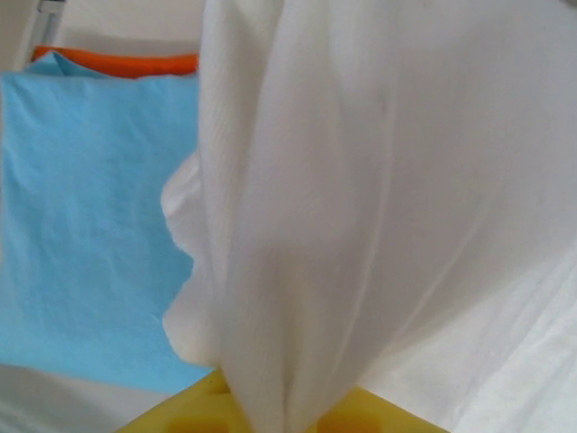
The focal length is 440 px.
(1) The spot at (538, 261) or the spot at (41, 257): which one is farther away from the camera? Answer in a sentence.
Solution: In terms of distance to the camera, between the spot at (538, 261) and the spot at (41, 257) the larger belongs to the spot at (41, 257).
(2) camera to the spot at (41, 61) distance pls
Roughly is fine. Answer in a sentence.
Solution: The camera depth at the spot at (41, 61) is 300 millimetres.
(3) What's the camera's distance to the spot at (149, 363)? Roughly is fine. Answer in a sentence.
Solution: The spot at (149, 363) appears at a camera distance of 258 millimetres.
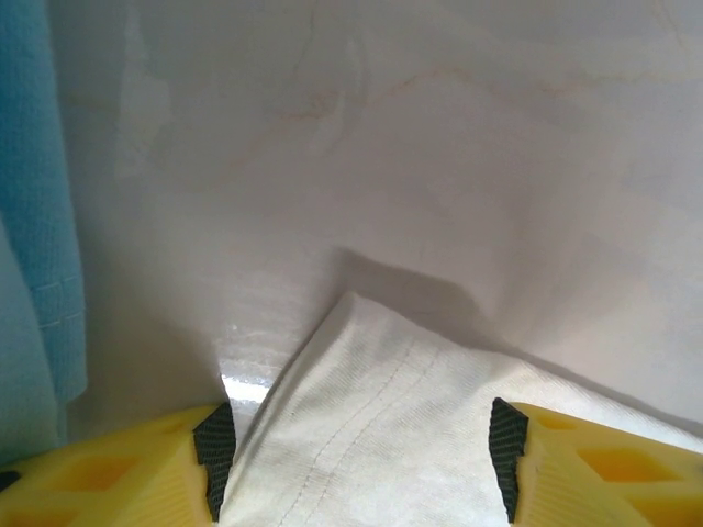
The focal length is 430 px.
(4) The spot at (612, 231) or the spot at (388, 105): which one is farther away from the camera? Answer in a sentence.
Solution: In terms of distance to the camera, between the spot at (612, 231) and the spot at (388, 105) the larger belongs to the spot at (612, 231).
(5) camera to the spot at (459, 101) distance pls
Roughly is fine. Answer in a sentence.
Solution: The camera depth at the spot at (459, 101) is 75 millimetres.
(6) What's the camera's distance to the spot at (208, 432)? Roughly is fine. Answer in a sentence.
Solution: The spot at (208, 432) appears at a camera distance of 81 millimetres.
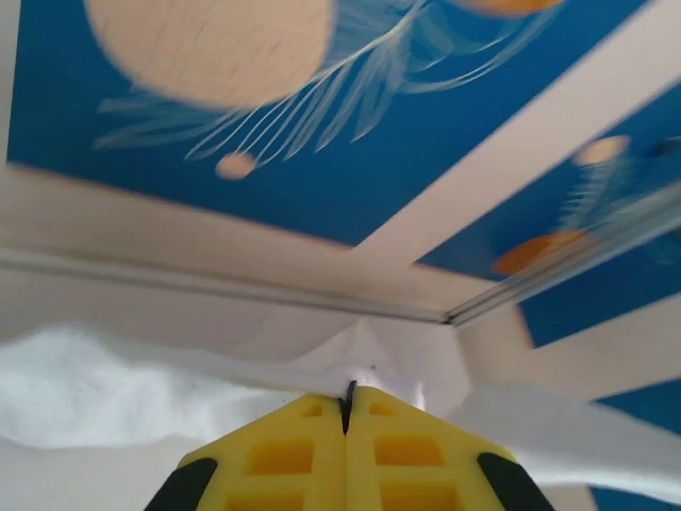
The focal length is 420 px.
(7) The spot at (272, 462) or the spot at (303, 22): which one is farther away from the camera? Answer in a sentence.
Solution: In terms of distance to the camera, between the spot at (272, 462) and the spot at (303, 22) the larger belongs to the spot at (303, 22).
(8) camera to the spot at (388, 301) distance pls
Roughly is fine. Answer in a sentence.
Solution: The camera depth at the spot at (388, 301) is 818 millimetres.
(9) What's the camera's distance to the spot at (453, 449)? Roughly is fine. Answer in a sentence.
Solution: The spot at (453, 449) appears at a camera distance of 64 millimetres.
